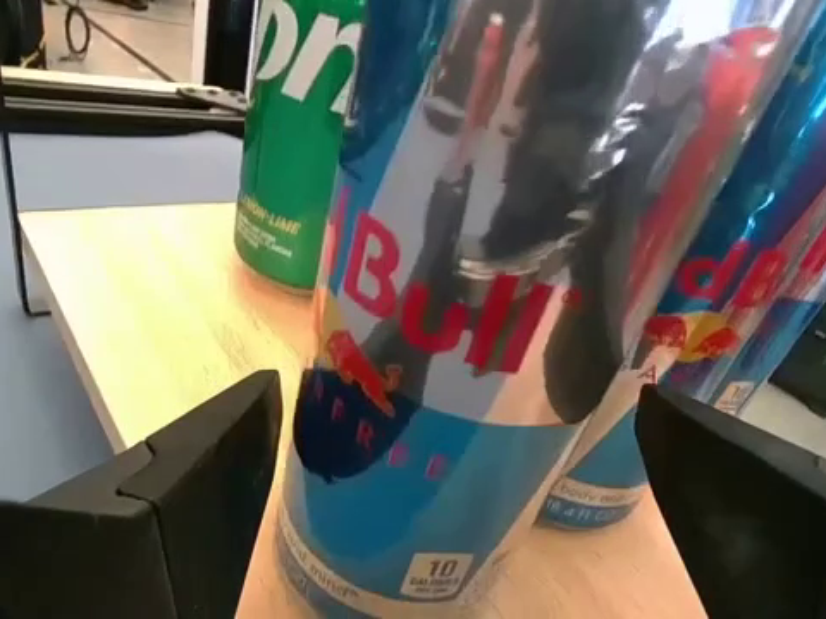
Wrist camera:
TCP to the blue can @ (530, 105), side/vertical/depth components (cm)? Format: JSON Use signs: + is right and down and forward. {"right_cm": 0.3, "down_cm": -5.5, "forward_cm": -2.6}
